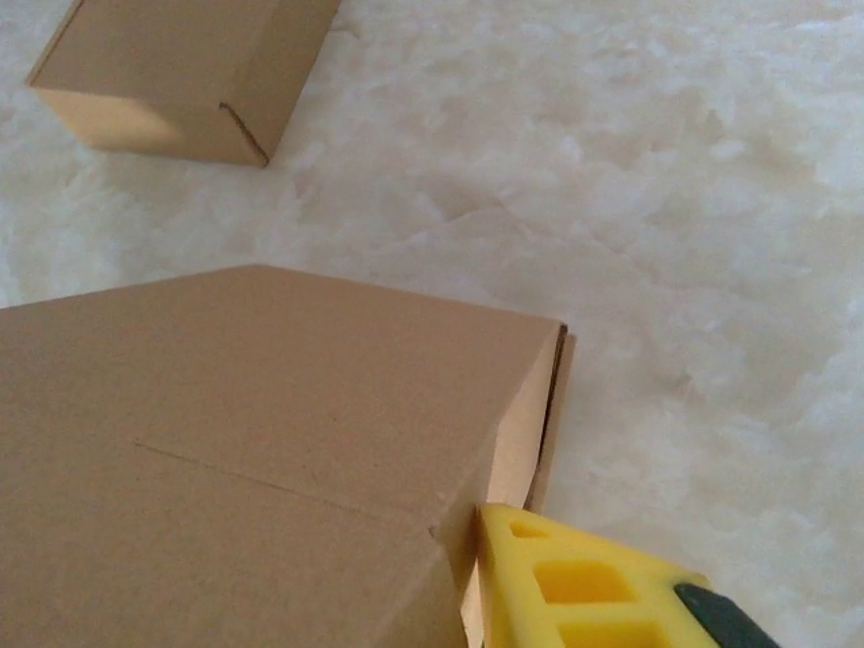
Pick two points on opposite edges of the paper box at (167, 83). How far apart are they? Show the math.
Physical size ≈ 16.7 cm
Opposite edges: (29, 83), (304, 83)
Size in the image = 304 − 29 = 275 px
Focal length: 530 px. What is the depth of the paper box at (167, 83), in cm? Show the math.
Depth = focal length × physical size / size in the image = 530 × 16.7 / 275 = 32.2 cm
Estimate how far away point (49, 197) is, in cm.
36.1
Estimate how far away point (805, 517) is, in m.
0.212
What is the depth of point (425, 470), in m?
0.083
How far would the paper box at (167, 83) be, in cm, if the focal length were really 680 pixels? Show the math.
Depth = focal length × physical size / size in the image = 680 × 16.7 / 275 = 41.3 cm
